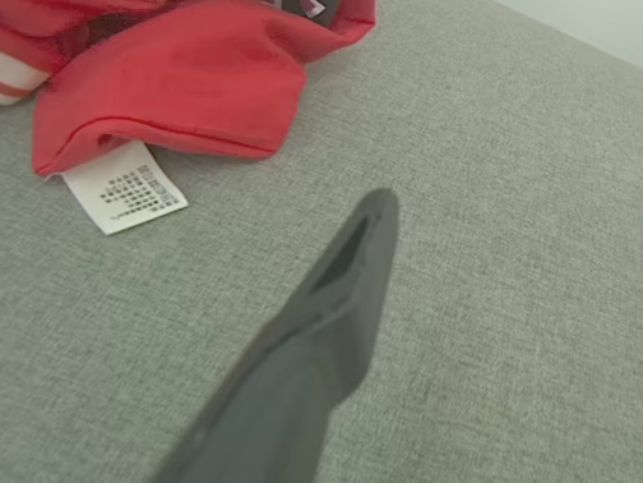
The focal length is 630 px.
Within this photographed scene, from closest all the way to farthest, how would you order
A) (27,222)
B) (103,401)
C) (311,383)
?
1. (311,383)
2. (103,401)
3. (27,222)

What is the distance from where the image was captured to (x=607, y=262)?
0.242m

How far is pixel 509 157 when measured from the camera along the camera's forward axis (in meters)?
0.277

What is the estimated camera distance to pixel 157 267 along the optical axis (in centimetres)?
21.9

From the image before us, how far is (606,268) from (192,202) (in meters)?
0.160

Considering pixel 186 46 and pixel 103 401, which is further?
pixel 186 46

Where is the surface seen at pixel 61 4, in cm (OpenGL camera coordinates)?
(-8.1, 7.7, -22.5)

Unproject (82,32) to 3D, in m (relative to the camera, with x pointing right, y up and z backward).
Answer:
(-0.080, 0.073, -0.240)

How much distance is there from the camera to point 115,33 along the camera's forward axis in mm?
238

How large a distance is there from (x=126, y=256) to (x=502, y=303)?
0.124 meters

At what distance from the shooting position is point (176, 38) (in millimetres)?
229

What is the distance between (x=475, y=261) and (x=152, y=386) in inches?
4.44

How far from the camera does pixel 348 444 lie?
190 millimetres

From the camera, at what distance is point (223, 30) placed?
0.235 meters

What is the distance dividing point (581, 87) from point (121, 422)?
29.1 cm

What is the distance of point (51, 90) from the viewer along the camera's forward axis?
0.241 metres

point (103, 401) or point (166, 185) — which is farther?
point (166, 185)

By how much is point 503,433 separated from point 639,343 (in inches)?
2.74

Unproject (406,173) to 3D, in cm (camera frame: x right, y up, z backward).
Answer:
(3.5, 2.8, -26.0)

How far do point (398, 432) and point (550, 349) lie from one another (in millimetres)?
63

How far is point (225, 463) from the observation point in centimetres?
7.2

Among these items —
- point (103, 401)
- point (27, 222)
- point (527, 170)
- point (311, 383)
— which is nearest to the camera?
point (311, 383)
